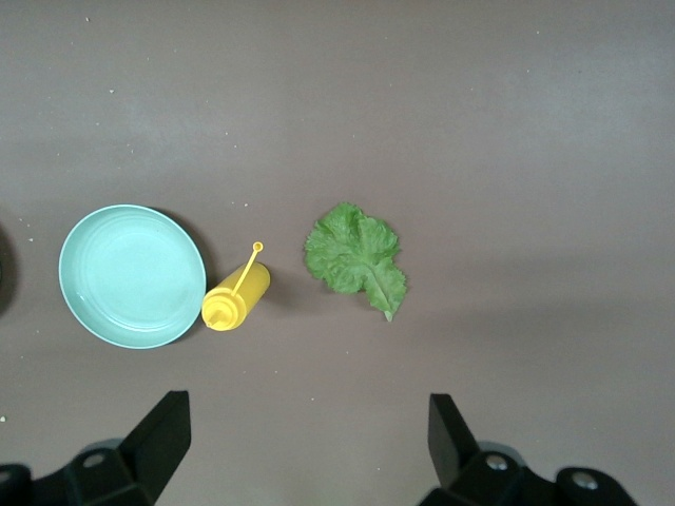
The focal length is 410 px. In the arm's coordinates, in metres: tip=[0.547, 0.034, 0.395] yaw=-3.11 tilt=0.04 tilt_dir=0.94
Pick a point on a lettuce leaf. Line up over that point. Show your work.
Lettuce leaf: pixel (350, 247)
Spot straight below the gripper: (337, 256)
Offset right in the image ≈ 0.018 m
Offset up in the image ≈ 0.012 m
Image right, in the arm's axes = (cos(yaw), sin(yaw)) = (cos(-3.11), sin(-3.11)) = (-1.000, -0.032)
Image up, in the arm's axes = (-sin(yaw), cos(yaw)) = (0.032, -1.000)
Move = offset right × image right + offset up × image up = 0.018 × (-1.000, -0.032) + 0.012 × (0.032, -1.000) = (-0.018, -0.013) m
Goal = tip + move = (0.547, 0.034) + (-0.018, -0.013) = (0.529, 0.021) m
Distance to move = √((-0.018)² + (-0.013)²) = 0.022 m
Already lined up (within 0.02 m)? 0.022 ≥ 0.02, so no
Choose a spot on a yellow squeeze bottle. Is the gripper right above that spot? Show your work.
Yellow squeeze bottle: pixel (230, 300)
Spot straight below the gripper: (337, 256)
Offset right in the image ≈ -0.105 m
Offset up in the image ≈ -0.023 m
Image right, in the arm's axes = (cos(yaw), sin(yaw)) = (cos(-3.11), sin(-3.11)) = (-1.000, -0.032)
Image up, in the arm's axes = (-sin(yaw), cos(yaw)) = (0.032, -1.000)
Move = offset right × image right + offset up × image up = -0.105 × (-1.000, -0.032) + (-0.023) × (0.032, -1.000) = (0.104, 0.026) m
Goal = tip + move = (0.547, 0.034) + (0.104, 0.026) = (0.651, 0.060) m
Distance to move = √(0.104² + 0.026²) = 0.107 m
Lined up (within 0.02 m)? 0.107 ≥ 0.02, so no
